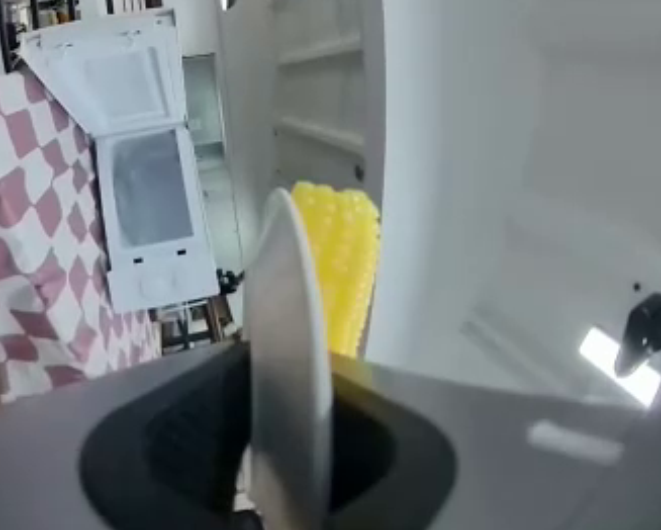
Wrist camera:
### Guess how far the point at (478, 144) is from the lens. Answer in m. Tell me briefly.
Looks like 2.16 metres.

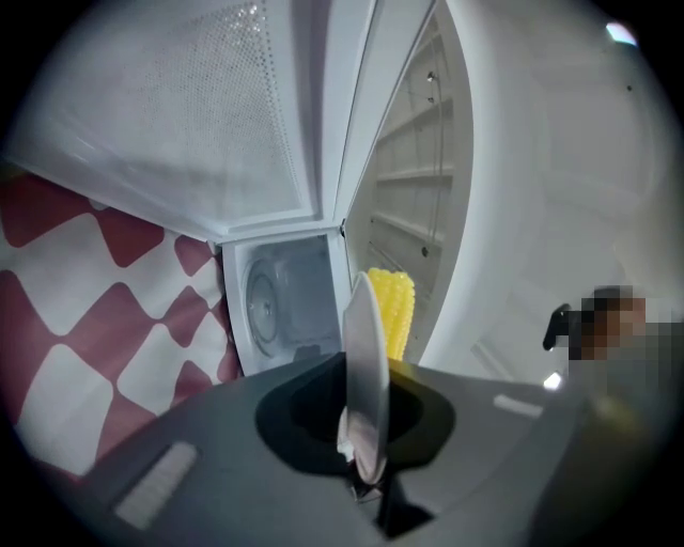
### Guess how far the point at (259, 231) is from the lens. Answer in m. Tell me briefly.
Looks like 0.24 metres.

